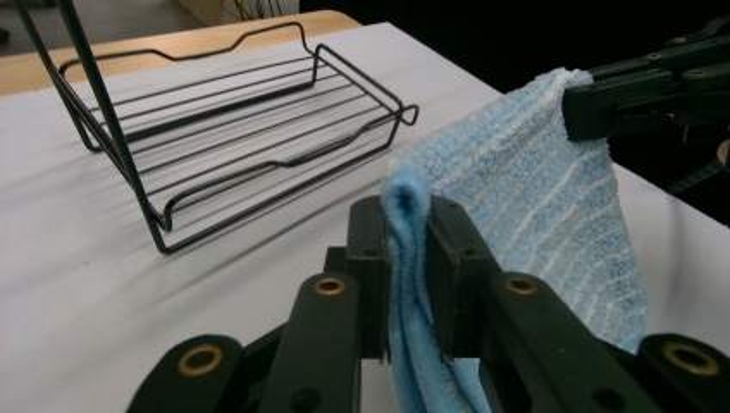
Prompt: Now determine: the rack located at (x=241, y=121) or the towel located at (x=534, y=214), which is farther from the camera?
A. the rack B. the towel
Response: A.

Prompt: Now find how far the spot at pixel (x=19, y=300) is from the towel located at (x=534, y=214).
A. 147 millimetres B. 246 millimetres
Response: B.

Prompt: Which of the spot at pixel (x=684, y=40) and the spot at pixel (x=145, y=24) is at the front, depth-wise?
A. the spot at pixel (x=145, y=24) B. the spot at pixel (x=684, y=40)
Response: B.

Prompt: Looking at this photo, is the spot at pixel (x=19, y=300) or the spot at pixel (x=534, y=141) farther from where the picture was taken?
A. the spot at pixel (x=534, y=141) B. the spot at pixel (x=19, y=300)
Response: B.

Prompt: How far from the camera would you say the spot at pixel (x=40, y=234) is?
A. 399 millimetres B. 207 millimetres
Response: B.

